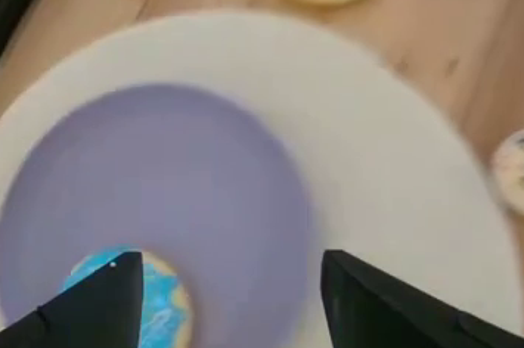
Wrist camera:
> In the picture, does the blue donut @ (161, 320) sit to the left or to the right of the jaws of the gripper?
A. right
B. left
B
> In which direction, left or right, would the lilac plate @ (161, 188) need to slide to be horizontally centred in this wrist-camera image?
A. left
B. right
B
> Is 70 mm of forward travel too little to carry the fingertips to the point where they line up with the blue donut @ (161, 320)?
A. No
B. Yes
B
